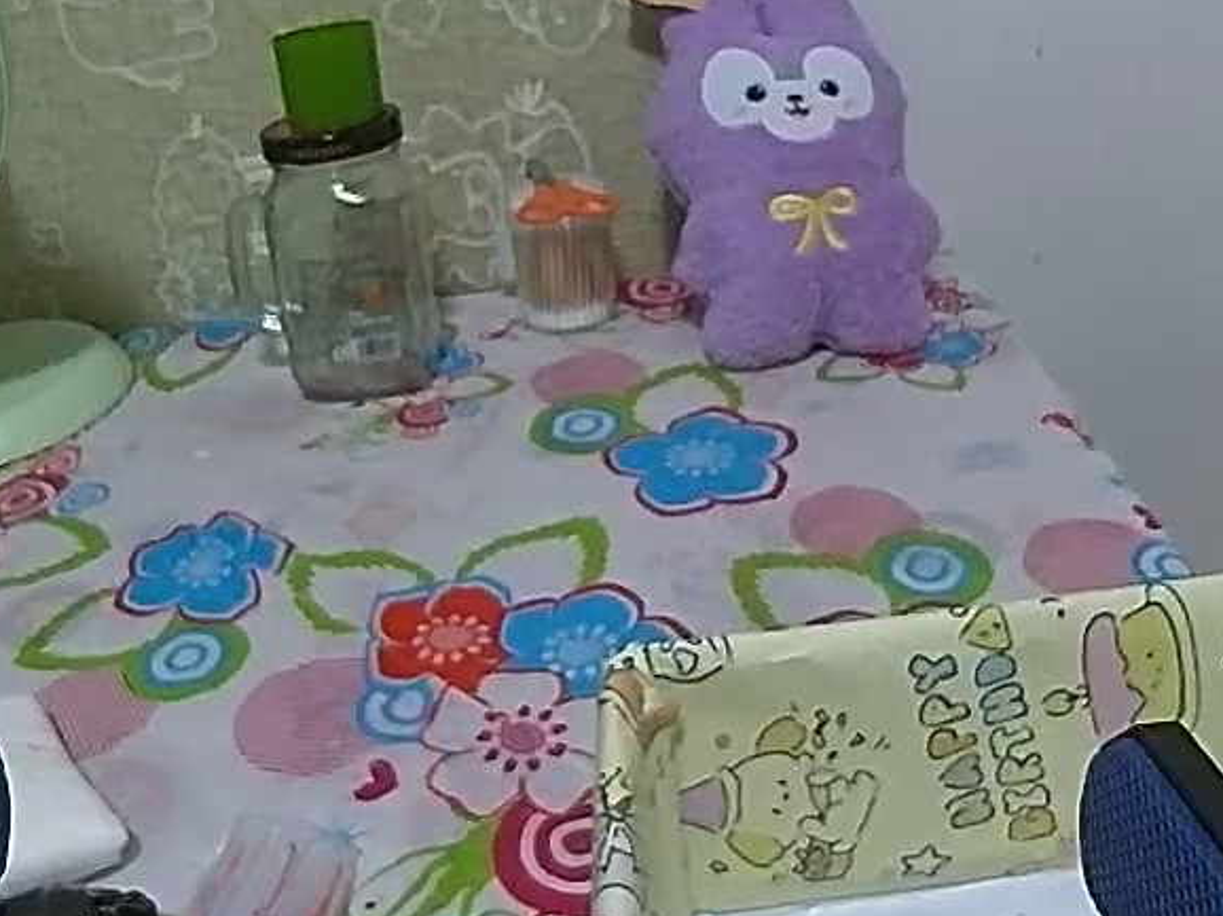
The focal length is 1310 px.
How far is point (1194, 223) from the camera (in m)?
0.791
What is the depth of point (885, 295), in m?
0.648
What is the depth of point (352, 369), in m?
0.668
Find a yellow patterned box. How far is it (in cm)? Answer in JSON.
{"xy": [851, 758], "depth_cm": 30.0}
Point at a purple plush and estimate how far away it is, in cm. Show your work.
Pixel: (781, 108)
Edges: (680, 196), (902, 149)
Span in pixels = √((902 - 680)² + (196 - 149)²) = 227 px
Actual span ≈ 12.1 cm
Depth = focal length · actual span / span in pixels = 1310 · 12.1 / 227 = 69.8 cm
